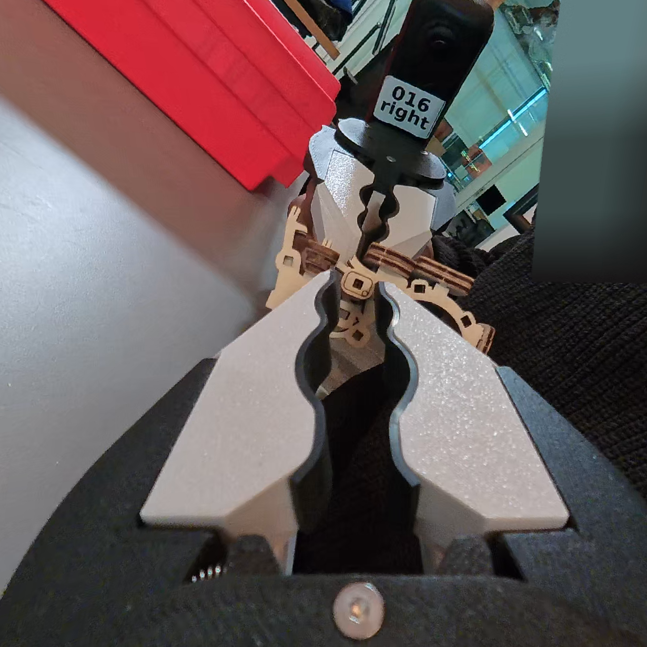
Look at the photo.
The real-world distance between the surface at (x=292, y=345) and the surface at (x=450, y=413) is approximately 1.6 inches.
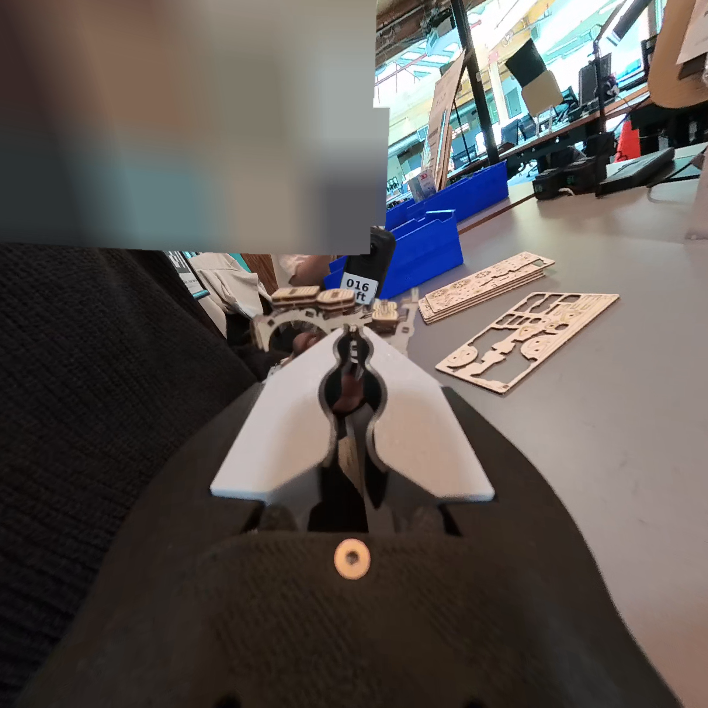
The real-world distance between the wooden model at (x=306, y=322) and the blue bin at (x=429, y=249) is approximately 19.6 inches.
